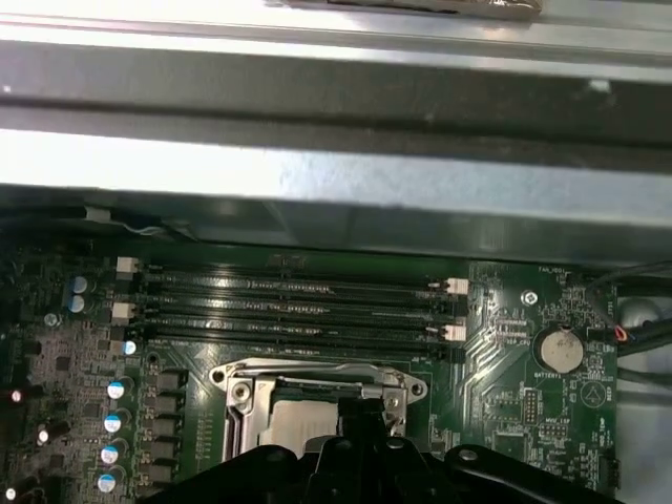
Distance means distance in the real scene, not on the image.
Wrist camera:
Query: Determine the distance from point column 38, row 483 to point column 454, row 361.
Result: About 198 mm
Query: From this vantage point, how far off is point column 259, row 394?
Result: About 189 mm
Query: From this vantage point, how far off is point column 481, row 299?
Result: About 200 mm
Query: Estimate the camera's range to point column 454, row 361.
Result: About 187 mm
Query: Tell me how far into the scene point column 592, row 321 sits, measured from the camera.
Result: About 199 mm
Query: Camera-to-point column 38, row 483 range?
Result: About 189 mm
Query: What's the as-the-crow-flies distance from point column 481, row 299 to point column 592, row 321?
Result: About 55 mm
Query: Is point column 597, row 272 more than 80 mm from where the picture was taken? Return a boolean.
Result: True
